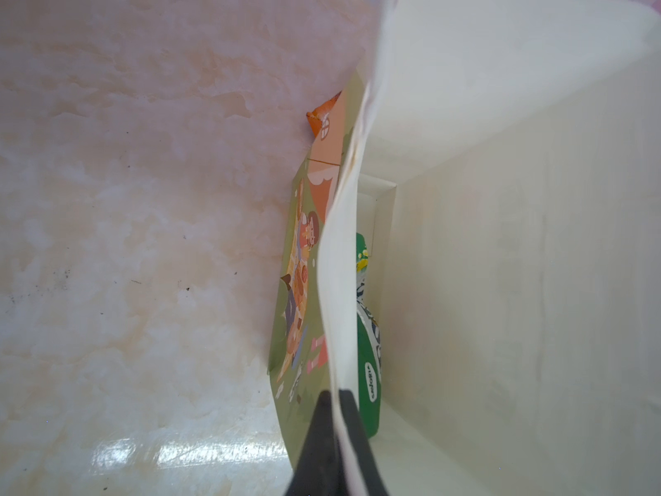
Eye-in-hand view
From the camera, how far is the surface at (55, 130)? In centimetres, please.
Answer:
24.9 centimetres or so.
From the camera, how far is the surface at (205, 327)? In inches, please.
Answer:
About 10.9 inches from the camera.
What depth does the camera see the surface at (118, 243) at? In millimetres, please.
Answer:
Approximately 257 millimetres.
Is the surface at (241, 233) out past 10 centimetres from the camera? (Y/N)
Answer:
Y
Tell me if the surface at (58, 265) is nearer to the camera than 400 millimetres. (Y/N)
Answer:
Y
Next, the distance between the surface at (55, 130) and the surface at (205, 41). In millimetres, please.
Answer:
They're about 163 millimetres apart.
